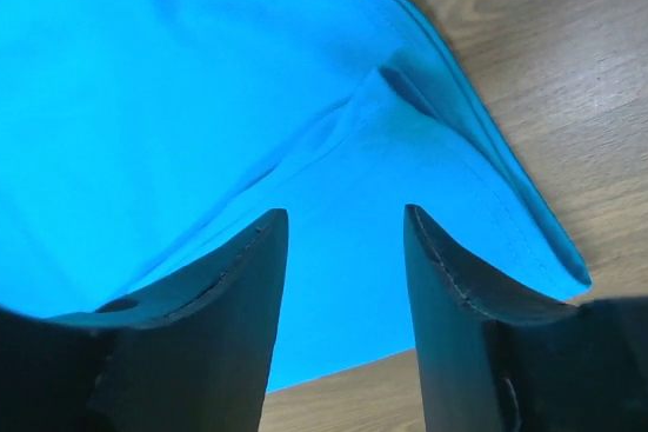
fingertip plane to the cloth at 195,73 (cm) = 8.4
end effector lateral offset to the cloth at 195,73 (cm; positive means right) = -7.0
